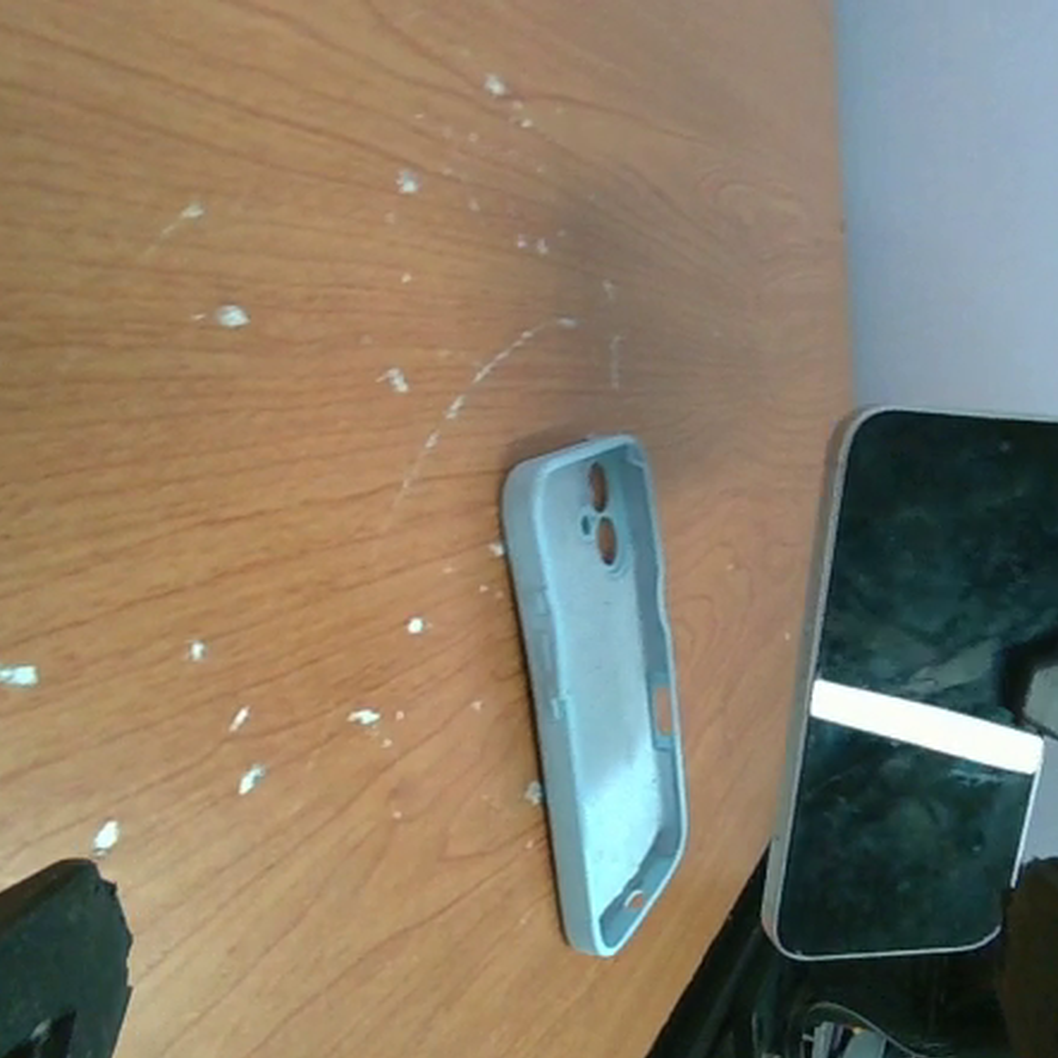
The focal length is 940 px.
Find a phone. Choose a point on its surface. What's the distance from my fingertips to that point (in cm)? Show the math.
Where the fingertips would meet: pixel (562, 918), depth ≈ 9.5 cm
Phone: pixel (956, 512), depth ≈ 22.7 cm
Ahead = object depth - fingertip depth = 22.7 - 9.5 = 13.2 cm
Right of the fingertips ≈ 9.8 cm
Down from the fingertips ≈ -5.0 cm
Distance = √(ahead² + right² + down²) = √(13.2² + 9.8² + (-5.0)²) = 17.2 cm
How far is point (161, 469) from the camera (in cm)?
15.4
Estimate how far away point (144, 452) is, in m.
0.151
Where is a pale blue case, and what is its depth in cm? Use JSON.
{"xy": [591, 614], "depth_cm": 28.8}
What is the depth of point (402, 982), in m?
0.210
